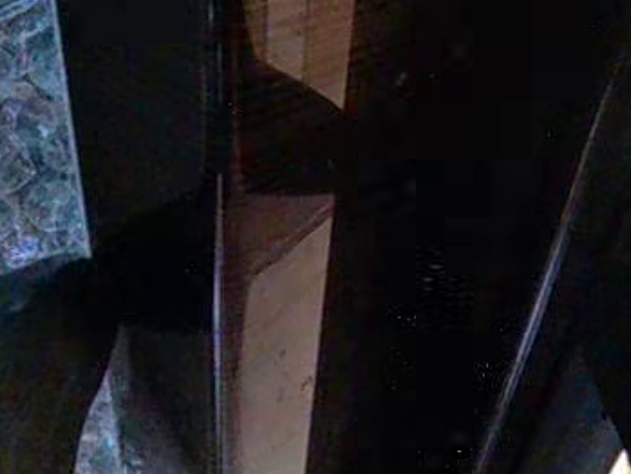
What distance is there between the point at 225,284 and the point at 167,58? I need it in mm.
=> 28
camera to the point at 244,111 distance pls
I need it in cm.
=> 7.8
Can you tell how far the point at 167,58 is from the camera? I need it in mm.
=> 75
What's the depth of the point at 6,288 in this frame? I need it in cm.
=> 7.9
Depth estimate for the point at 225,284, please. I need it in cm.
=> 8.9
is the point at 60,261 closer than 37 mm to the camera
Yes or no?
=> No.
